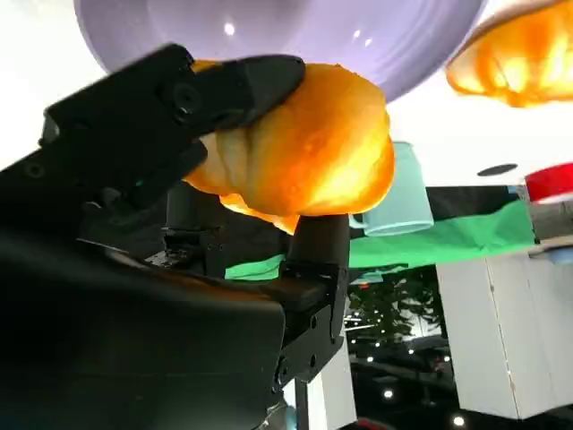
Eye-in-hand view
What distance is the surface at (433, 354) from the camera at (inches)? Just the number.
178.0

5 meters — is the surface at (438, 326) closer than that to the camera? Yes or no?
yes

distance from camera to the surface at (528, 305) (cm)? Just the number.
208.5

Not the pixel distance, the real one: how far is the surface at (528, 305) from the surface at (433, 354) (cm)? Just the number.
277.1

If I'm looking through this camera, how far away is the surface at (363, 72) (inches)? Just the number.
9.2

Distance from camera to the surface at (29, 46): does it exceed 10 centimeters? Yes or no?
yes

